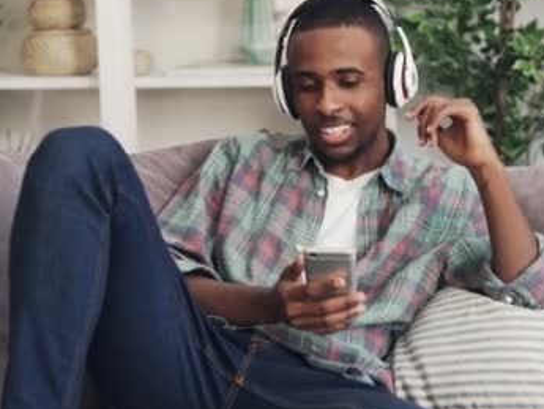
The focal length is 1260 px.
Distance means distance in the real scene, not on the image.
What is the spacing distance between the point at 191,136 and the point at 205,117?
59 mm

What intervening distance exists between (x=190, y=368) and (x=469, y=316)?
0.36m

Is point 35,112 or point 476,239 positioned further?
point 35,112

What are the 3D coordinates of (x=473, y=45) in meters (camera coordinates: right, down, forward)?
(0.48, -0.38, 2.96)

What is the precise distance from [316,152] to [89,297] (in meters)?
0.50

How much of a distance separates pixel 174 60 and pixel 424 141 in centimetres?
131

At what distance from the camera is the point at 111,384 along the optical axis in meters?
1.60

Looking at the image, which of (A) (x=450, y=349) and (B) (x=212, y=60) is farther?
(B) (x=212, y=60)

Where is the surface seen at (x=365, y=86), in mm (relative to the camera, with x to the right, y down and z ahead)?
(133, -170, 1799)

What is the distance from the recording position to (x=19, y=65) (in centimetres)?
291

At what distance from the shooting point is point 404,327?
169cm

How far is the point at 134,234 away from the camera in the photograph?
153 centimetres

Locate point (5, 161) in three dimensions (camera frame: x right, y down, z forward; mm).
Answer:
(-366, -59, 1760)

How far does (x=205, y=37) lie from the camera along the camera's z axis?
2853 millimetres

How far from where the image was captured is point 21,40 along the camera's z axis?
292cm

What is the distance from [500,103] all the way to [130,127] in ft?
2.77

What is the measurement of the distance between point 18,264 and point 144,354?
0.71 ft

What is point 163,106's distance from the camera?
2.86 meters

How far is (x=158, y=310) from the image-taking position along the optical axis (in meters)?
1.57

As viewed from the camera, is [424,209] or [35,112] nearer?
[424,209]

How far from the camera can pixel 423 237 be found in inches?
68.4
